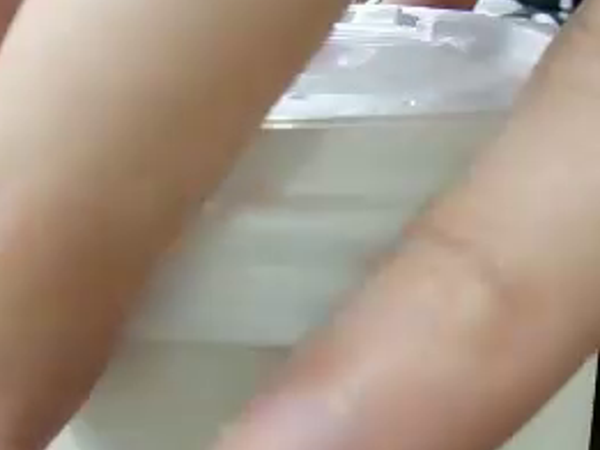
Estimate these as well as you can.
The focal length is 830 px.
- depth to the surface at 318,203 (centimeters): 7.3
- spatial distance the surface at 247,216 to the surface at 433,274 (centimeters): 1.9
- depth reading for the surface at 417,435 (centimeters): 6.1
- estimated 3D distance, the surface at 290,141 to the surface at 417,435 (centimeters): 2.8
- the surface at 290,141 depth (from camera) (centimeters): 7.3
